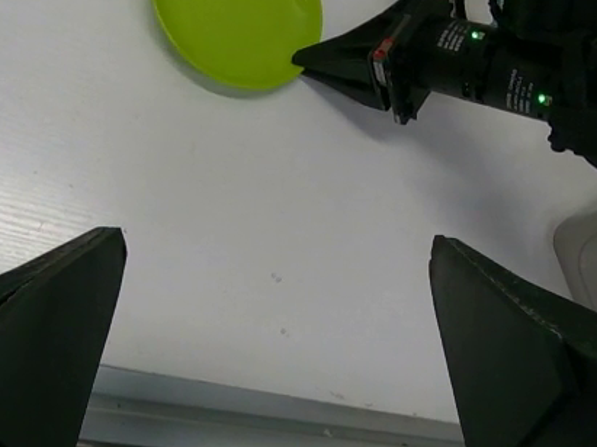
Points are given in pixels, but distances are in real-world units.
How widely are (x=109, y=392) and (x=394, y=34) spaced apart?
0.317m

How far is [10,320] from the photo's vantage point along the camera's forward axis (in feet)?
0.306

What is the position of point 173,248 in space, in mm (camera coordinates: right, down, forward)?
(-89, 18, 411)

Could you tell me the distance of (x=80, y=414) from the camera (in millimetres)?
127

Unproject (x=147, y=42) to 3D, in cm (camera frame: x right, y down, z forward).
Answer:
(-11.4, -13.6, 41.9)

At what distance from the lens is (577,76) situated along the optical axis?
34.4cm

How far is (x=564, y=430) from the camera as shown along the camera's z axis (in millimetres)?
77

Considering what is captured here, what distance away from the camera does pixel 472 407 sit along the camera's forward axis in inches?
4.55

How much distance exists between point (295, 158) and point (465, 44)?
0.156 metres

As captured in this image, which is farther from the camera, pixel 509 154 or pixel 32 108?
pixel 509 154

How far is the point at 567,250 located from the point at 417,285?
191 millimetres

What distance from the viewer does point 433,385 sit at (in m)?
0.493

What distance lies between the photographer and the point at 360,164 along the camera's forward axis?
0.487 meters

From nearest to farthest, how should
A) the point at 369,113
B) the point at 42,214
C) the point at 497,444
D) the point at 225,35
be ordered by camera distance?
the point at 497,444 < the point at 42,214 < the point at 225,35 < the point at 369,113

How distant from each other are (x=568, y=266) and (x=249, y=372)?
13.81 inches

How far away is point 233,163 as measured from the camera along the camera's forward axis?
1.435ft

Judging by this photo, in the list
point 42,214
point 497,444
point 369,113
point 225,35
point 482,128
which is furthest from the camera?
point 482,128

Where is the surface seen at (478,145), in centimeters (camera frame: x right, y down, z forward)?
(17.4, -7.6, 54.7)

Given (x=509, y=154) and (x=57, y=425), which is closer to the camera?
(x=57, y=425)

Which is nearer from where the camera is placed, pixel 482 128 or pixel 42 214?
pixel 42 214

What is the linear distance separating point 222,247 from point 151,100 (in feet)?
0.395

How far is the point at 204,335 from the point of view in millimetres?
414

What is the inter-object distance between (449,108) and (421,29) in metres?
0.143
